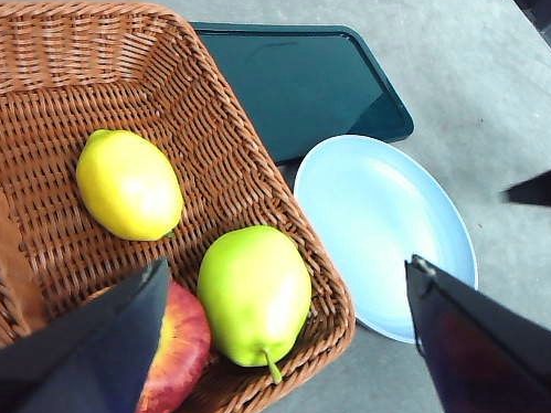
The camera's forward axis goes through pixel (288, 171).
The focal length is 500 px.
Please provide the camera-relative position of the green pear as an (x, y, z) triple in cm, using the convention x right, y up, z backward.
(-2.0, -6.7, -28.2)
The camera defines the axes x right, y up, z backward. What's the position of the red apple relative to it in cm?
(-5.7, -9.3, -25.9)
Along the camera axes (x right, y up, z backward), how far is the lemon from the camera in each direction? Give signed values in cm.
(-9.5, -0.8, -30.0)
